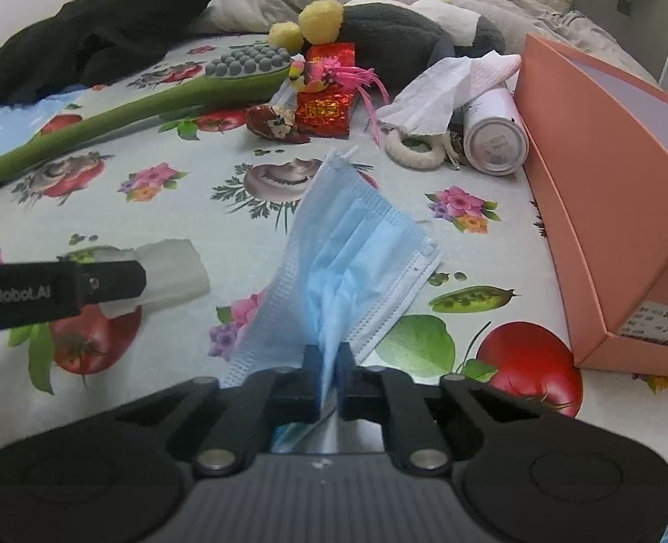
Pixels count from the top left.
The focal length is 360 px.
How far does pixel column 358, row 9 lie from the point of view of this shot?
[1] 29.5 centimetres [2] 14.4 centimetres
1

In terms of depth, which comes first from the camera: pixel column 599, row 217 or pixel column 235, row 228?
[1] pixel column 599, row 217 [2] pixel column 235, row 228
1

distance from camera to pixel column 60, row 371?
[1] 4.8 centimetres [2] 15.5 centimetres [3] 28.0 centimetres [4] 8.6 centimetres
2

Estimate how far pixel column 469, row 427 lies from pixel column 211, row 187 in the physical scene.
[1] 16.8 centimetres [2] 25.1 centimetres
2

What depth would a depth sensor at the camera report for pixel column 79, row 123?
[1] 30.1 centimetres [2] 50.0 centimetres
1

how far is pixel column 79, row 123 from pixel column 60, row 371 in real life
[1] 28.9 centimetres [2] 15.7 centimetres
1

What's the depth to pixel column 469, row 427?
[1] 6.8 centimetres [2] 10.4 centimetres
1

